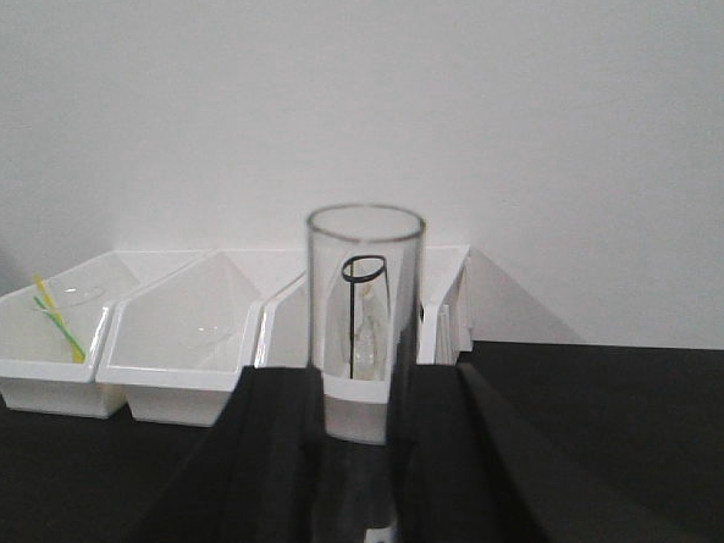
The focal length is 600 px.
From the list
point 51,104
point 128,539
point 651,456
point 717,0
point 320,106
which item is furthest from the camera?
point 51,104

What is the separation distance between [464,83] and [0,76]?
0.600 m

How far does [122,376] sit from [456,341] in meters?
0.321

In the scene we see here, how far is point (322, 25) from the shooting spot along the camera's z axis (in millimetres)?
628

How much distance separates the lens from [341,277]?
109mm

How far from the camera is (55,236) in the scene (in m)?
0.825

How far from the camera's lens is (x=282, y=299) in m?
0.545

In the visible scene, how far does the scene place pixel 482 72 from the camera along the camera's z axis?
1.952ft

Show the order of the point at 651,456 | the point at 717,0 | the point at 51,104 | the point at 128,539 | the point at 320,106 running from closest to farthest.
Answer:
the point at 128,539, the point at 651,456, the point at 717,0, the point at 320,106, the point at 51,104

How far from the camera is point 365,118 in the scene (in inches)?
25.35

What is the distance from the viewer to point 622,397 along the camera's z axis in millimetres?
544

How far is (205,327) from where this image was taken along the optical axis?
684 millimetres

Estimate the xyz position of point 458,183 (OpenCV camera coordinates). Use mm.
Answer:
(102, -93, 635)

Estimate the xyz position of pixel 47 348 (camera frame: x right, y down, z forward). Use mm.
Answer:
(-347, 85, 668)

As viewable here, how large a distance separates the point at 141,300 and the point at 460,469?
0.562 meters

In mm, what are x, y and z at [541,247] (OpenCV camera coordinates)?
(187, -26, 630)

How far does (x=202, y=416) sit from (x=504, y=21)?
18.52 inches

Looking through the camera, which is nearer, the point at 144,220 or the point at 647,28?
the point at 647,28

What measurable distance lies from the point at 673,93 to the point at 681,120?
26 millimetres

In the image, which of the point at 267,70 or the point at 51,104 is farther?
the point at 51,104

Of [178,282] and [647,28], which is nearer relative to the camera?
[647,28]

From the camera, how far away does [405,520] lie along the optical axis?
86mm

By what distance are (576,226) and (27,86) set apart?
69.0 cm
